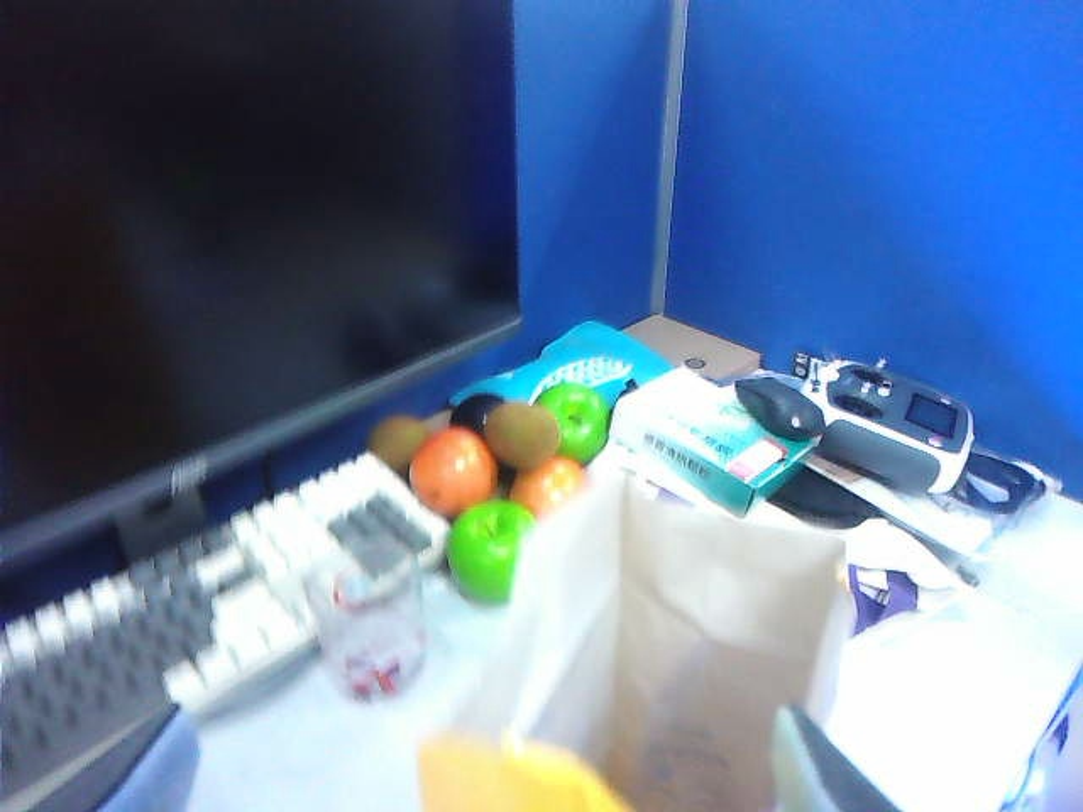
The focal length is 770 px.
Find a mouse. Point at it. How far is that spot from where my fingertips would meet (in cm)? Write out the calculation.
Where the fingertips would meet: at (480, 715), depth ≈ 9.5 cm
Mouse: at (775, 405), depth ≈ 68.0 cm
Ahead = object depth - fingertip depth = 68.0 - 9.5 = 58.5 cm
Right of the fingertips ≈ 20.4 cm
Down from the fingertips ≈ -4.1 cm
Straight-line distance = √(ahead² + right² + down²) = √(58.5² + 20.4² + (-4.1)²) = 62.1 cm
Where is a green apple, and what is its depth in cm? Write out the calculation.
Position in the image: (483, 542)
Opposite edges: (469, 596), (500, 500)
Apparent size = √((500 - 469)² + (596 - 500)²) = 101 px
True size ≈ 8.2 cm
Distance = focal length · true size / apparent size = 770 · 8.2 / 101 = 62.5 cm
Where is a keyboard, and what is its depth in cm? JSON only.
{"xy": [208, 616], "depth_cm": 57.8}
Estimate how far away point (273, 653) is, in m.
0.565
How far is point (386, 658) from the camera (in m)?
0.547
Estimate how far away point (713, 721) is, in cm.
38.5
